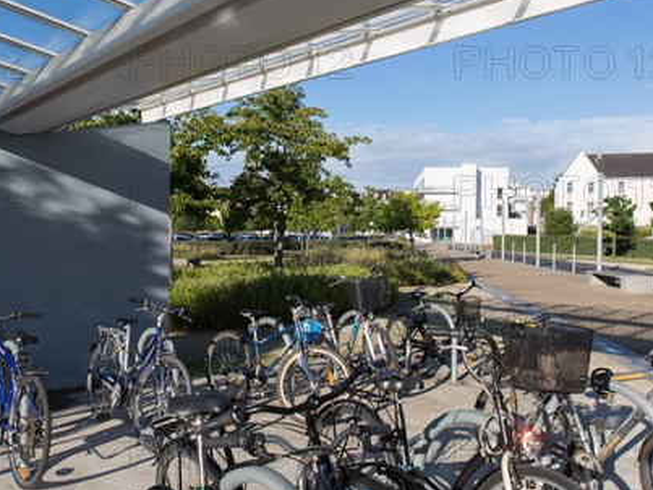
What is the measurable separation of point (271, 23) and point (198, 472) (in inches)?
107

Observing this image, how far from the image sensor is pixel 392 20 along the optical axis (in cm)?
627

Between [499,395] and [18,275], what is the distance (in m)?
5.48

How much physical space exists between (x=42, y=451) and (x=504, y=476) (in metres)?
2.86

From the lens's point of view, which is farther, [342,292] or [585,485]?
[342,292]

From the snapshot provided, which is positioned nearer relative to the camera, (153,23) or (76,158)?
(153,23)

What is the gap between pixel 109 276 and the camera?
7.43 meters

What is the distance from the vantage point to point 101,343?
232 inches

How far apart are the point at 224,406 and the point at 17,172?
5.28 m

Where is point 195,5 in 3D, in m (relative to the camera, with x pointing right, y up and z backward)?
(-0.78, 1.42, -3.92)

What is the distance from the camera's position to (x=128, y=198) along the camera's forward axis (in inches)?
298

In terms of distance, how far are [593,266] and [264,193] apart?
22.2 metres

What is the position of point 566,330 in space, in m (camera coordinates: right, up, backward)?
(1.11, -0.39, -3.17)

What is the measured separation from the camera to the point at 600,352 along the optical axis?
928cm

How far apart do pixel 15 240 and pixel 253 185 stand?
560 inches

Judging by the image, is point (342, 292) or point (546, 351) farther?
point (342, 292)

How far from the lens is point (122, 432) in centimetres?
541

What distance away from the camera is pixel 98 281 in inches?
289

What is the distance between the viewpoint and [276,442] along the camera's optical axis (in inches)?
117

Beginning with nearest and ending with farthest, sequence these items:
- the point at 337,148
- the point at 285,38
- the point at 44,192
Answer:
the point at 285,38 → the point at 44,192 → the point at 337,148

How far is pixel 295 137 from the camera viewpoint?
21059 millimetres

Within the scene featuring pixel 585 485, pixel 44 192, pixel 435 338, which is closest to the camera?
pixel 585 485

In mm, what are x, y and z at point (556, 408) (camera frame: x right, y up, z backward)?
(1134, -805, -3389)
